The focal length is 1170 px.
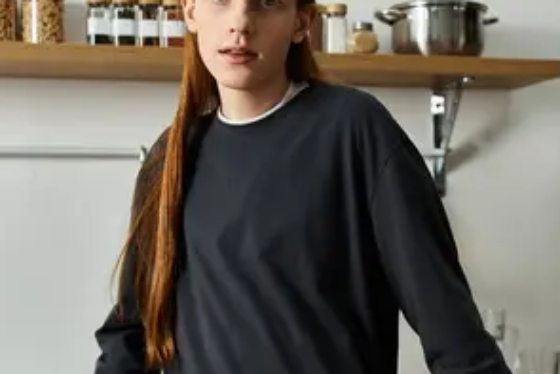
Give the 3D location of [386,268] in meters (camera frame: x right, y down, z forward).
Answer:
(0.13, 0.10, 1.38)

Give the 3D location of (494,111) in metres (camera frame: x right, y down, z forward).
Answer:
(0.44, -0.16, 2.39)

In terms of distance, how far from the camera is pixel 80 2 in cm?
223

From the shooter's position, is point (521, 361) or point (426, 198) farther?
point (521, 361)

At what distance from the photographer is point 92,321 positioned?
2234mm

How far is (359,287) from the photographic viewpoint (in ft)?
4.56

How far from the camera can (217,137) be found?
1.47 metres

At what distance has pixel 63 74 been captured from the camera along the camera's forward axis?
2.19m

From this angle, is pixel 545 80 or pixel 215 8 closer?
pixel 215 8

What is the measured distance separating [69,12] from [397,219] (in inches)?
42.6

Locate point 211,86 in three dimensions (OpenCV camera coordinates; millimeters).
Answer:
(-86, -128, 1517)

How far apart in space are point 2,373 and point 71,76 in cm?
56

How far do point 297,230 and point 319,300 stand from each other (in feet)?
0.28

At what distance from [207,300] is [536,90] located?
1.21 m

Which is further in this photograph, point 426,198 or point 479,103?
point 479,103

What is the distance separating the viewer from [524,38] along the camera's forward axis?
2400mm

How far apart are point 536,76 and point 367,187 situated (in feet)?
2.96

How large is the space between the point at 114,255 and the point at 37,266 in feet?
0.47

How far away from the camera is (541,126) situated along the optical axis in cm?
240

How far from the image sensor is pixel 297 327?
4.48 feet

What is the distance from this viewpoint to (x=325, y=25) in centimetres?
217
